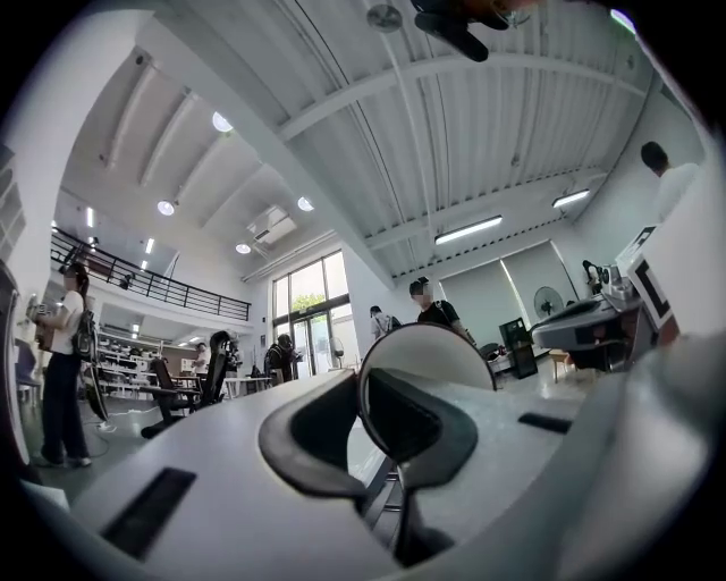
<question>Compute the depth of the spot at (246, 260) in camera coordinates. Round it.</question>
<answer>23 feet</answer>
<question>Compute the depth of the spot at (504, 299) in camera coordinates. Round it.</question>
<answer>12 feet</answer>
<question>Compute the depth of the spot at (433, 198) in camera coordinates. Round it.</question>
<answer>7 feet</answer>
